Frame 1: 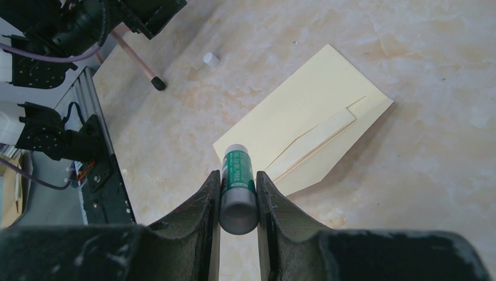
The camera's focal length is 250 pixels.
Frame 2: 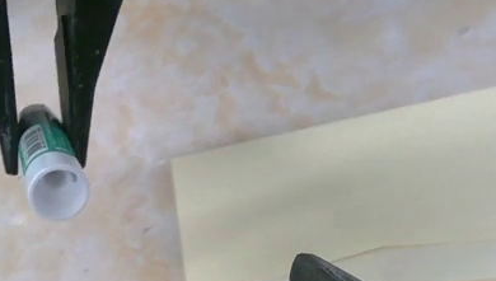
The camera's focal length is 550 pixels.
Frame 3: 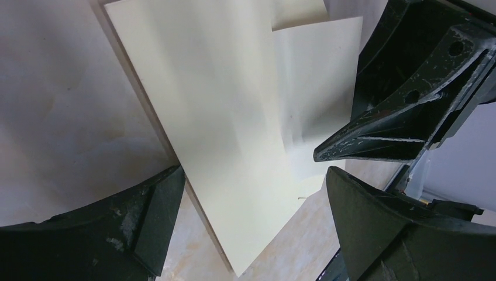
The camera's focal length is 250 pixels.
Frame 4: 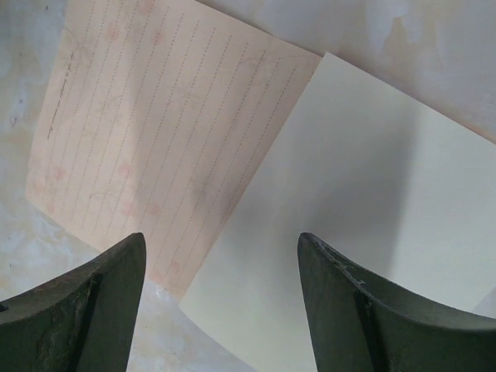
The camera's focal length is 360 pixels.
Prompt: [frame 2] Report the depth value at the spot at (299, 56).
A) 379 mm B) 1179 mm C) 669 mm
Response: A

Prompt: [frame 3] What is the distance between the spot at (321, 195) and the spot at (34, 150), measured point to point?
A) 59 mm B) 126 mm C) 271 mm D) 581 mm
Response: C

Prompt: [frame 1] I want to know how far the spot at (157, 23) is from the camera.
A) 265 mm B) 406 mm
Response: B

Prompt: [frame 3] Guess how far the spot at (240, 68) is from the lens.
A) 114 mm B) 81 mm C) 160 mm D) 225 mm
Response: C

